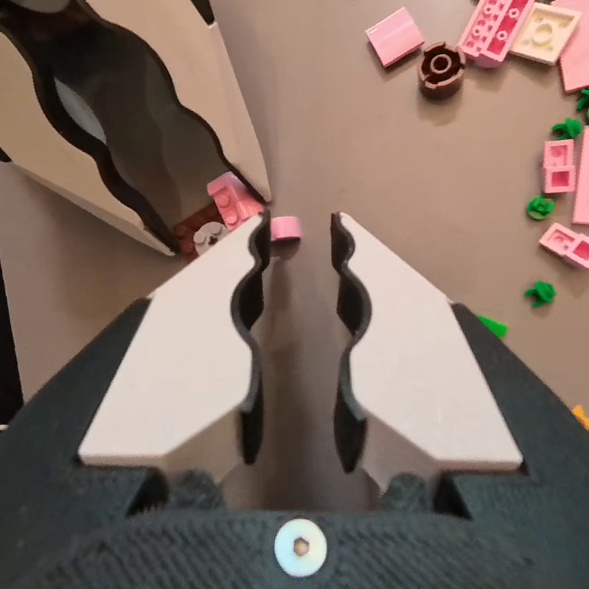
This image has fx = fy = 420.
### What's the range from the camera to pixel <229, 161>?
14.8 centimetres

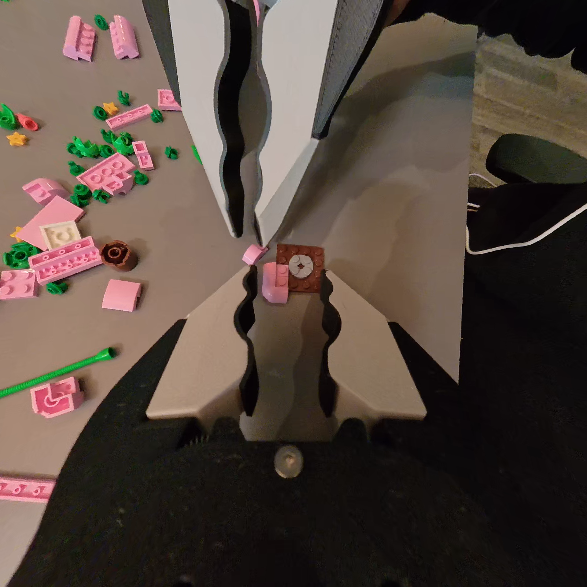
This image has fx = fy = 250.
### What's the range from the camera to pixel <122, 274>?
14.7 centimetres

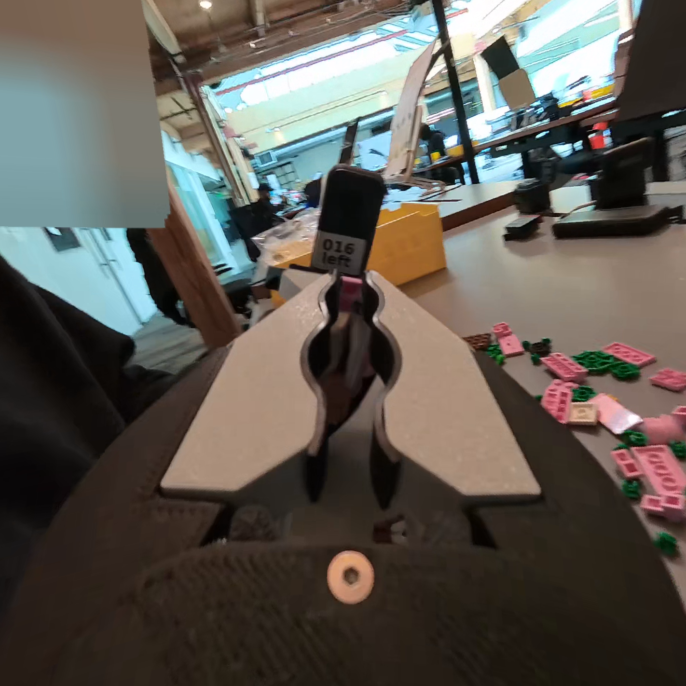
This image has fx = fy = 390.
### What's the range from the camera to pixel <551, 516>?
6.3 centimetres

